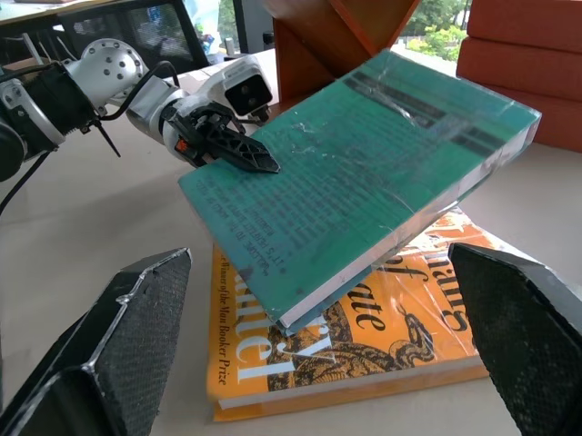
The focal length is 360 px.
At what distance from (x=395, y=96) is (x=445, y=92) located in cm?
3.7

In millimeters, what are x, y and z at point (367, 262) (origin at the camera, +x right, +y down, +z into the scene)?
(49, 27, 215)

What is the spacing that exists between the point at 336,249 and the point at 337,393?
3.33 inches

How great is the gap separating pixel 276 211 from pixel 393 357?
116mm

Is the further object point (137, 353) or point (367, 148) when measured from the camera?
point (367, 148)

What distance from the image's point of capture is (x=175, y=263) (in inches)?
3.56

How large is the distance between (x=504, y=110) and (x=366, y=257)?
0.144 m

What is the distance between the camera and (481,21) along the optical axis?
0.434 meters

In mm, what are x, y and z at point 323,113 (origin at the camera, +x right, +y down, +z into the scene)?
(31, -87, 300)

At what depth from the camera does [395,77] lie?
0.299 metres

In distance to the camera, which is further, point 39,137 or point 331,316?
point 39,137

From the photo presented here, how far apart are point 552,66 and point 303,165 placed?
0.353 metres

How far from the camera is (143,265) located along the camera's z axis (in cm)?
7.9

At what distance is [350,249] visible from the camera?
0.210m

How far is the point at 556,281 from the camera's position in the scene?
69 mm

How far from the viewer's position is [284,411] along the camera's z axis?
21.6cm

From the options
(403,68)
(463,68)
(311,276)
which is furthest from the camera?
(463,68)

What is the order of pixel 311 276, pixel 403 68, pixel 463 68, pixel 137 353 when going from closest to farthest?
1. pixel 137 353
2. pixel 311 276
3. pixel 403 68
4. pixel 463 68

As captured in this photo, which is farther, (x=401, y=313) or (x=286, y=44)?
(x=286, y=44)

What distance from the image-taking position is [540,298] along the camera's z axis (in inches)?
2.60

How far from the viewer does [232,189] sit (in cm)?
27.1

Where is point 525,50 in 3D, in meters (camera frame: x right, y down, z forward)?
(0.284, -0.199, 0.421)

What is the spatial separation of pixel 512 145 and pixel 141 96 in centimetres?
31.9
